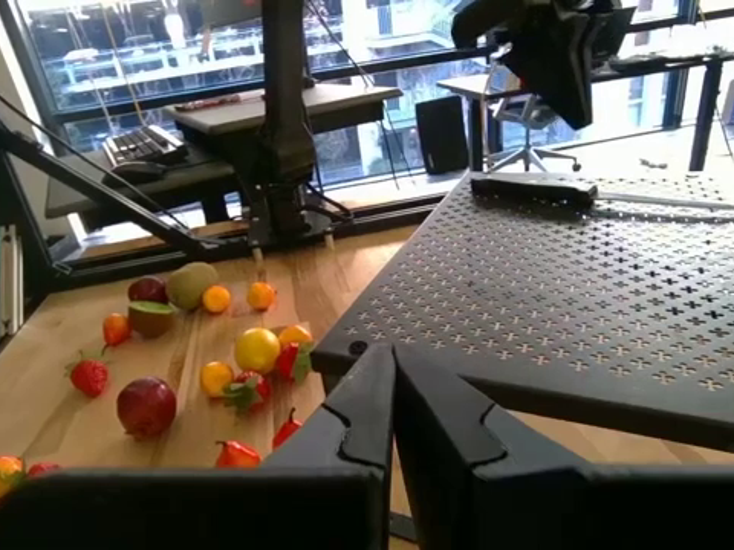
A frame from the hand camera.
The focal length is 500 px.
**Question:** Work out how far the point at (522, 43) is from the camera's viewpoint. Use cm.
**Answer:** 35.7 cm

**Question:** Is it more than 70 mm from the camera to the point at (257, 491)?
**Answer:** No

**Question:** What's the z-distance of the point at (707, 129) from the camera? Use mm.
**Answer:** 2988 mm

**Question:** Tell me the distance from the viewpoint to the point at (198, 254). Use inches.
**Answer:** 28.4 in

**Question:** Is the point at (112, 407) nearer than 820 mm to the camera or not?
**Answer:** Yes

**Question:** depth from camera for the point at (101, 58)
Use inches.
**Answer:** 126.8 in

